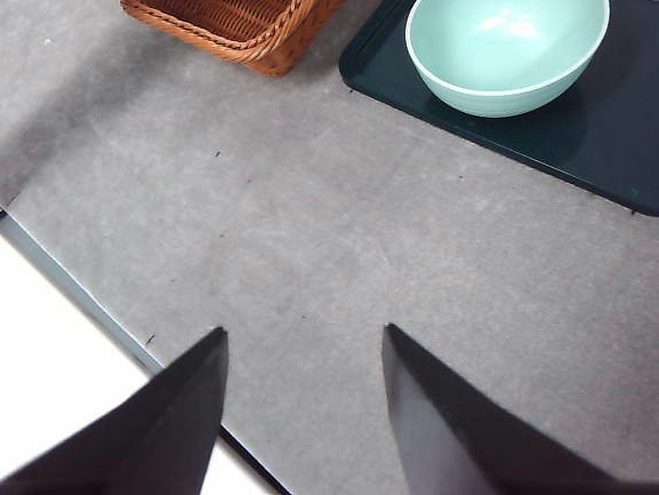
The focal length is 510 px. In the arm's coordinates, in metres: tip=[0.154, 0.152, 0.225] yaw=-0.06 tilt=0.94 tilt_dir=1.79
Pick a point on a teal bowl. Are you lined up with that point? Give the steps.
Teal bowl: at (503, 32)
Where the gripper would land if lowered straight down: (430, 443)
Gap right in the picture ≈ 0.088 m
Gap up in the picture ≈ 0.275 m
Picture right, in the arm's axes = (cos(yaw), sin(yaw)) = (cos(-0.06), sin(-0.06)) = (0.998, -0.060)
Picture up, in the arm's axes = (-sin(yaw), cos(yaw)) = (0.060, 0.998)
Move = gap right × picture right + gap up × picture up = 0.088 × (0.998, -0.060) + 0.275 × (0.060, 0.998) = (0.104, 0.269) m
Goal = tip + move = (0.154, 0.152) + (0.104, 0.269) = (0.258, 0.421) m
Length of the move = √(0.104² + 0.269²) = 0.288 m
Lined up (within 0.02 m)? 0.288 ≥ 0.02, so no
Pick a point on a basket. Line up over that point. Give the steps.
Basket: at (284, 26)
Where the gripper would land if lowered straight down: (430, 443)
Gap right in the picture ≈ -0.063 m
Gap up in the picture ≈ 0.277 m
Picture right, in the arm's axes = (cos(yaw), sin(yaw)) = (cos(-0.06), sin(-0.06)) = (0.998, -0.060)
Picture up, in the arm's axes = (-sin(yaw), cos(yaw)) = (0.060, 0.998)
Move = gap right × picture right + gap up × picture up = -0.063 × (0.998, -0.060) + 0.277 × (0.060, 0.998) = (-0.046, 0.280) m
Goal = tip + move = (0.154, 0.152) + (-0.046, 0.280) = (0.108, 0.432) m
Length of the move = √((-0.046)² + 0.280²) = 0.284 m
Lined up before the move (within 0.02 m)? 0.284 ≥ 0.02, so no
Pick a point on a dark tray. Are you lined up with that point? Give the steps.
Dark tray: at (594, 137)
Where the gripper would land if lowered straight down: (430, 443)
Gap right in the picture ≈ 0.126 m
Gap up in the picture ≈ 0.177 m
Picture right, in the arm's axes = (cos(yaw), sin(yaw)) = (cos(-0.06), sin(-0.06)) = (0.998, -0.060)
Picture up, in the arm's axes = (-sin(yaw), cos(yaw)) = (0.060, 0.998)
Move = gap right × picture right + gap up × picture up = 0.126 × (0.998, -0.060) + 0.177 × (0.060, 0.998) = (0.136, 0.169) m
Goal = tip + move = (0.154, 0.152) + (0.136, 0.169) = (0.290, 0.321) m
Length of the move = √(0.136² + 0.169²) = 0.217 m
Lined up (within 0.02 m)? 0.217 ≥ 0.02, so no
